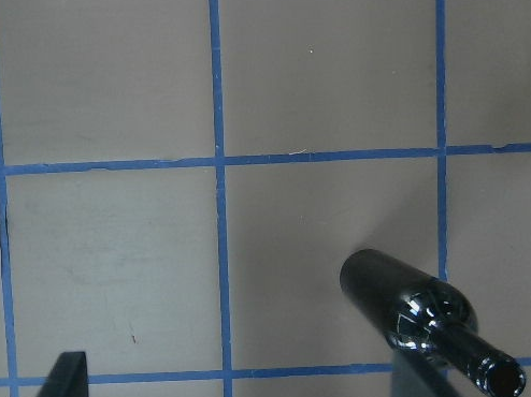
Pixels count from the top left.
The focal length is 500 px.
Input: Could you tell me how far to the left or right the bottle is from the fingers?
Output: right 0.159 m
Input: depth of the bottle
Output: 0.377 m
